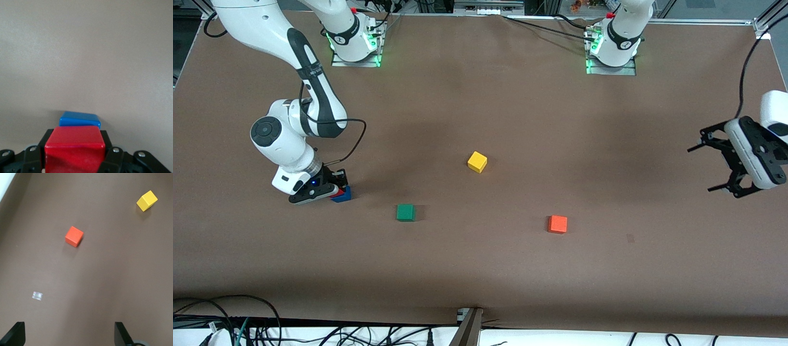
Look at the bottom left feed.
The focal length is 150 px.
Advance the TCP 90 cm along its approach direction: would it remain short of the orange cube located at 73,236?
no
